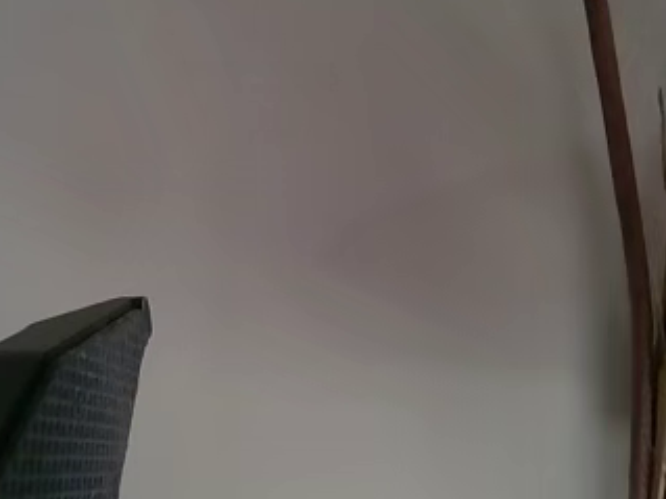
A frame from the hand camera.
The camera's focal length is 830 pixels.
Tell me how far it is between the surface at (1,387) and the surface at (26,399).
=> approximately 0.4 centimeters
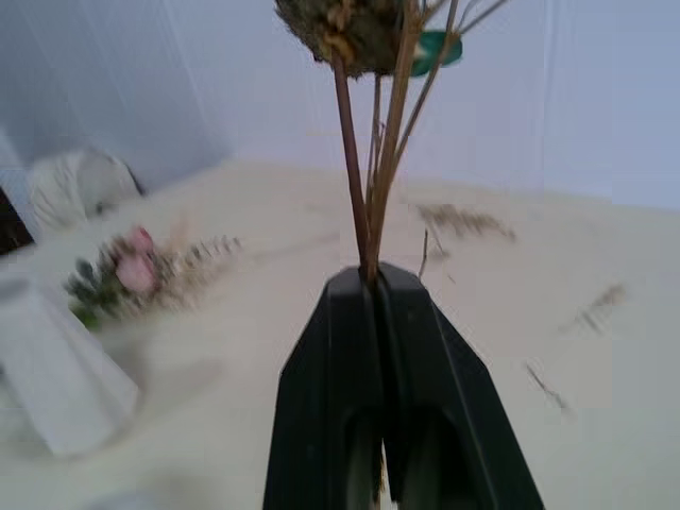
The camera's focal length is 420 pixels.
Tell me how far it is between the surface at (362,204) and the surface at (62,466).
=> approximately 39.1 centimeters
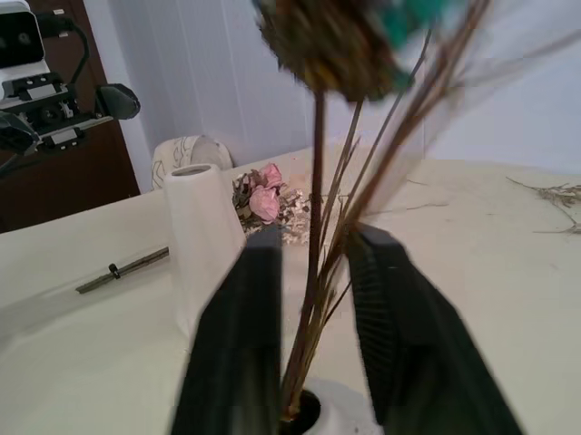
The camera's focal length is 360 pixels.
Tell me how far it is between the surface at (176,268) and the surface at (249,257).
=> approximately 21.6 centimeters
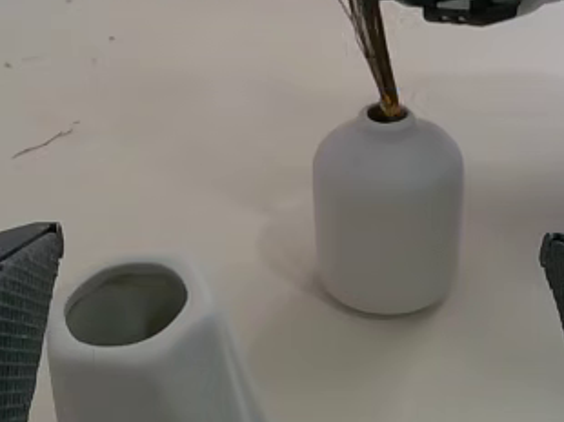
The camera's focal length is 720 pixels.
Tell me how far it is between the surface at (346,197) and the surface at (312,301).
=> approximately 6.7 centimeters
